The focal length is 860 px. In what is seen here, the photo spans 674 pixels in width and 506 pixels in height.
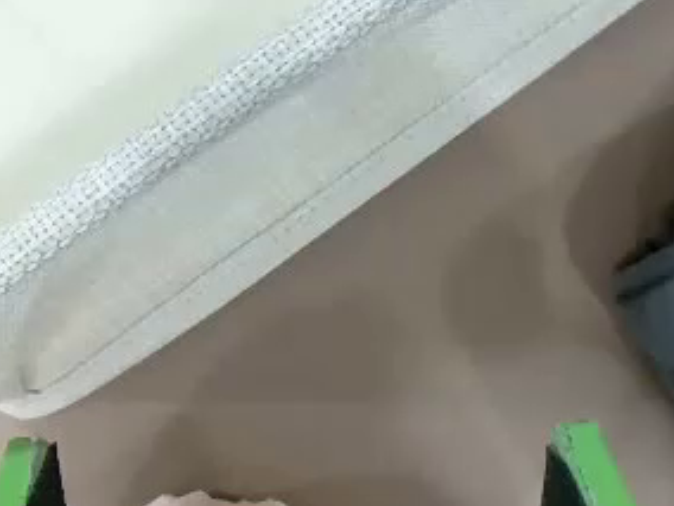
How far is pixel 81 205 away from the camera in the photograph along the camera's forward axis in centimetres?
11.3

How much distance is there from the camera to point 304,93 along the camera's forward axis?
0.133 metres

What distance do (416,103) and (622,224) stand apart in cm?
7.2

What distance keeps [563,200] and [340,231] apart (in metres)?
0.064

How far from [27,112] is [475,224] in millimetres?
138

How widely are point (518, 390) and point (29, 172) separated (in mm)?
157

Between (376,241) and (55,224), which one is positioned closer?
(55,224)

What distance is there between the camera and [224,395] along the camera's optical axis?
24.3 centimetres

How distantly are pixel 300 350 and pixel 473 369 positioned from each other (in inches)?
1.93

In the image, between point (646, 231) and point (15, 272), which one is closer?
point (15, 272)

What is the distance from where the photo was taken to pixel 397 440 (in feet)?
0.784

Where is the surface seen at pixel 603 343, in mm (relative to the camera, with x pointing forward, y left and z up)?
(236, -76, -26)

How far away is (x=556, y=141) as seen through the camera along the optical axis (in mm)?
241

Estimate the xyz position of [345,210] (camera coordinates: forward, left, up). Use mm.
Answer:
(241, -2, 12)

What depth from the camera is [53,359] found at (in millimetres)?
224

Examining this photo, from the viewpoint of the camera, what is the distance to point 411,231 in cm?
24.3

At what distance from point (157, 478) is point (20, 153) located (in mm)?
106

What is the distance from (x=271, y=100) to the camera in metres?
0.117

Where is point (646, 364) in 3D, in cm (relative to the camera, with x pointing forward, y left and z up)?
(23.5, -8.8, -3.2)

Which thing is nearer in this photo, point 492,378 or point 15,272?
point 15,272

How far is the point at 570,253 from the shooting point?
23.8 centimetres
